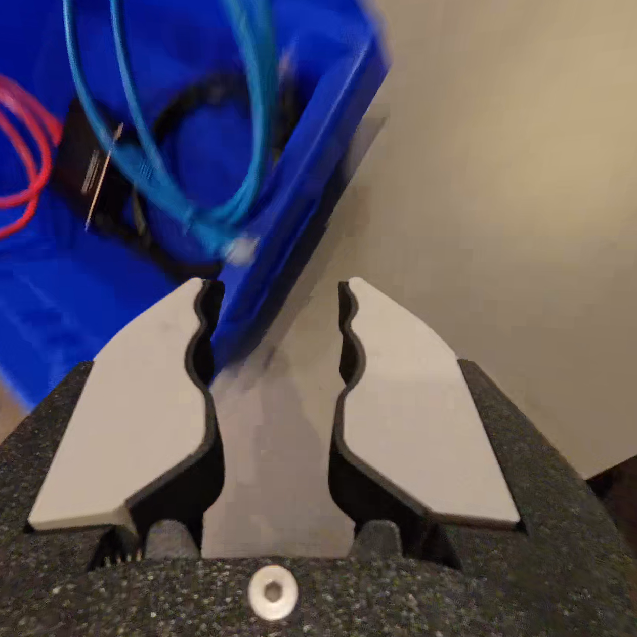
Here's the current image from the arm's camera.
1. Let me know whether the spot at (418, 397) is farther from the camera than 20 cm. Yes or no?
No.
